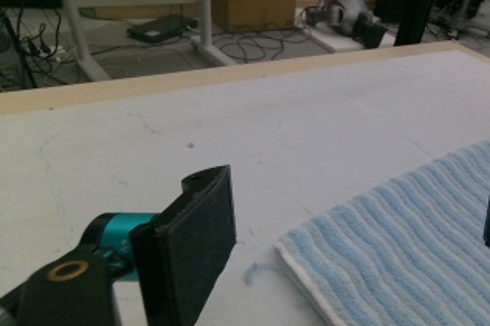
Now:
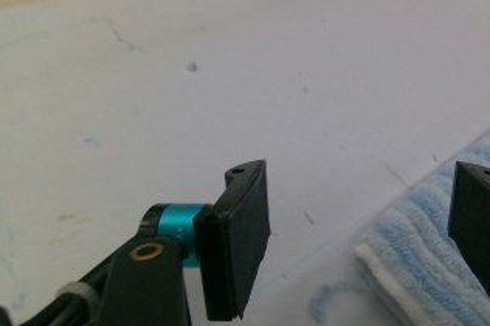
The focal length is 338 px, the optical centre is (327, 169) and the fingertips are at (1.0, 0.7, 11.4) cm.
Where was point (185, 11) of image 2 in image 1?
[190, 112]
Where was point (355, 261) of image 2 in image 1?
[273, 250]
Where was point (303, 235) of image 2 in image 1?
[246, 240]
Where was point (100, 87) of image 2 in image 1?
[130, 153]
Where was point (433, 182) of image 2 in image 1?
[327, 213]
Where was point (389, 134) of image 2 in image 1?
[309, 189]
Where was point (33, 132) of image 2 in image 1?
[87, 176]
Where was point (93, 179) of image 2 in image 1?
[122, 203]
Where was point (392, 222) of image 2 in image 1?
[298, 232]
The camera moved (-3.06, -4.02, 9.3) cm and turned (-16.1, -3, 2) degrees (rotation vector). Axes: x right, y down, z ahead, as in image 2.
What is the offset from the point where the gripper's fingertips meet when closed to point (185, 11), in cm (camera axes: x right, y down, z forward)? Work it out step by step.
Match in image 1: (190, 112)
Lens distortion: small
Corrected for the turn = (190, 112) rotated by (16.1, 3, -2) degrees = (195, 14)
Parallax in x = 195 − 185 = 10 px
Pixels from centre = 195 − 327 = -132 px
Depth = (focal length × move right − pixels from centre × move ahead) / parallax = (338 × (-3.06) − (-132) × 9.3) / 10 = (-1034.28 − (-1227.6)) / 10 = 193.32 / 10 = 19.3 cm
Right of the camera = (x − centre x) × depth / focal length = (185 − 327) × 19.3 / 338 = -8.1 cm
Down from the camera = (y − centre y) × depth / focal length = (11 − 169) × 19.3 / 338 = -9.0 cm
Offset = (right, down, depth) − fingertips = (-8.1, -9.0, 19.3) − (1.0, 0.7, 11.4) = (-9.1, -9.7, 7.9) cm
If I closed now, would that point be between the fingertips? no
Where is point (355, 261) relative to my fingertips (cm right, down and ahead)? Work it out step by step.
Match in image 1: (273, 250)
Lens distortion: small
Corrected for the turn = (273, 250) rotated by (16.1, 3, -2) degrees = (293, 155)
Parallax in y = 155 − 261 = -106 px
Pixels from centre = 155 − 169 = -14 px
Depth = (focal length × move down − pixels from centre × move ahead) / parallax = (338 × (-4.02) − (-14) × 9.3) / (-106) = (-1358.76 − (-130.2)) / (-106) = -1228.56 / (-106) = 11.6 cm
Right of the camera = (x − centre x) × depth / focal length = (355 − 327) × 11.6 / 338 = 1.0 cm
Down from the camera = (y − centre y) × depth / focal length = (261 − 169) × 11.6 / 338 = 3.2 cm
Offset = (right, down, depth) − fingertips = (1.0, 3.2, 11.6) − (1.0, 0.7, 11.4) = (0.0, 2.5, 0.2) cm
If I closed now, would that point be between the fingertips? no
